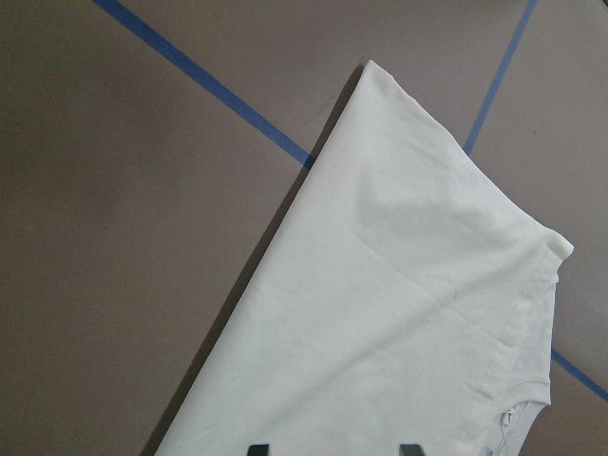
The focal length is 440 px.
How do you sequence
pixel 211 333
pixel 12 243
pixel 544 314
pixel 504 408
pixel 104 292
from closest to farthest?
1. pixel 12 243
2. pixel 104 292
3. pixel 211 333
4. pixel 504 408
5. pixel 544 314

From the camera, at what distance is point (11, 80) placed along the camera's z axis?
23.8cm

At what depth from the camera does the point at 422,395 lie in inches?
14.33

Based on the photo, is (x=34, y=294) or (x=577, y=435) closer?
(x=34, y=294)

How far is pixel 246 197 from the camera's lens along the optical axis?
30.2 centimetres

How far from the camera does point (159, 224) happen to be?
27.5cm

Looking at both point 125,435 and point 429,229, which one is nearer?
point 125,435

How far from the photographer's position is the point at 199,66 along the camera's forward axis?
0.29 m

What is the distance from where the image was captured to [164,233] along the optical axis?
10.87 inches

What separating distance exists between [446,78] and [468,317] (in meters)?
0.21

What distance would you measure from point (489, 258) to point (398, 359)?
129mm

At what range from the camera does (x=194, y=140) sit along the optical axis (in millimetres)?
285

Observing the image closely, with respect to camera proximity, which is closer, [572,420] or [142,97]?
[142,97]

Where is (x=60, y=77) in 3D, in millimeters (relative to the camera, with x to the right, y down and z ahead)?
(-139, -87, 250)

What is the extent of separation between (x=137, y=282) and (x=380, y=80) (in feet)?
0.79

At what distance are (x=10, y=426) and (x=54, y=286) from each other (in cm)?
7.7

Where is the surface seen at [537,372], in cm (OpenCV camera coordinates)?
(22.5, 13.8, 42.7)

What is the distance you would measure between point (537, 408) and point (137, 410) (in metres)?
0.37

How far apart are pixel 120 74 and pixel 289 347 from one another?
0.21 metres

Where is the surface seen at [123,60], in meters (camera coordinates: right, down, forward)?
(-0.110, -0.103, 0.267)

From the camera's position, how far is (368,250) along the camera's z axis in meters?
0.34

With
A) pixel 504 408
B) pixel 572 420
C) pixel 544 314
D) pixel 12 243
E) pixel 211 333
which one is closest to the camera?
pixel 12 243

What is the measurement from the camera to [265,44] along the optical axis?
0.31 meters
